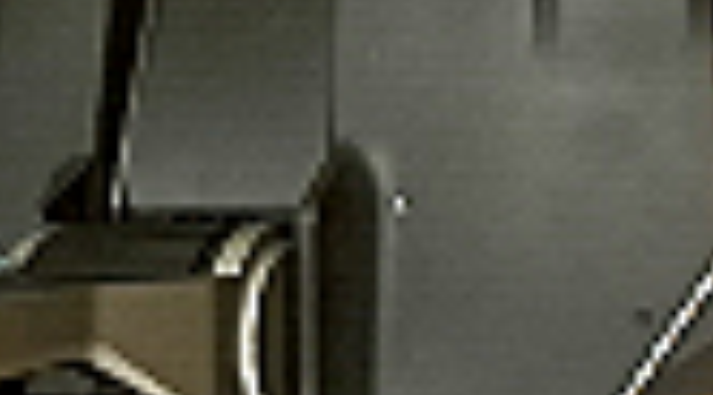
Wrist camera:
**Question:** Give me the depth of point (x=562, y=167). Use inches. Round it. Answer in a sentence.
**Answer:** Point (x=562, y=167) sits 17 in from the camera.

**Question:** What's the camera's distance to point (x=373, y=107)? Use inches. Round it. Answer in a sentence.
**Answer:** Point (x=373, y=107) lies at roughly 19 in from the camera.

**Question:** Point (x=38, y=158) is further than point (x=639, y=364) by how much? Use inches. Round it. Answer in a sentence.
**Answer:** The depth gap between point (x=639, y=364) and the farther point (x=38, y=158) is 7 in.

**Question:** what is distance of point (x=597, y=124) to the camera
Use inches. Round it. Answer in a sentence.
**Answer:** In this image, the depth of point (x=597, y=124) is roughly 17 in.

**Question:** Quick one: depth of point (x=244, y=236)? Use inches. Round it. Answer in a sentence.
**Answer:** The distance from the camera to point (x=244, y=236) is 17 in.

